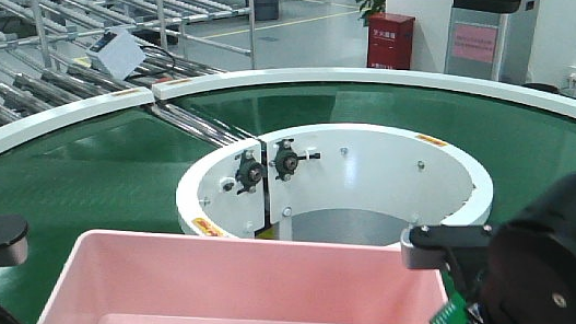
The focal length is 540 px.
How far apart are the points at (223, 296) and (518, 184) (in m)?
0.841
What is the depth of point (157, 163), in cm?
125.1
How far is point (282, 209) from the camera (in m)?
1.375
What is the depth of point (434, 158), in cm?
124.2
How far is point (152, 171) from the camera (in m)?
1.217
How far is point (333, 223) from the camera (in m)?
2.487
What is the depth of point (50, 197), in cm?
111.1
